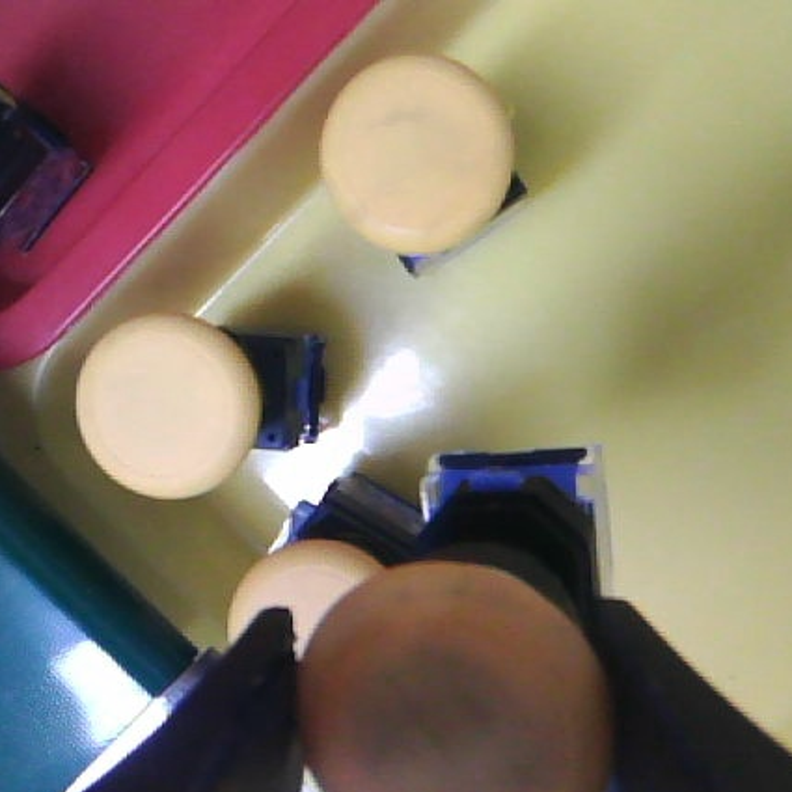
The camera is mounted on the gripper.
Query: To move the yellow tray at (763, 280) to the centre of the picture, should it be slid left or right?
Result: Left.
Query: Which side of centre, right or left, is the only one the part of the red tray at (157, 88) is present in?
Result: Left.
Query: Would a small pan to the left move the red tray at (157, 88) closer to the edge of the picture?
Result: No.
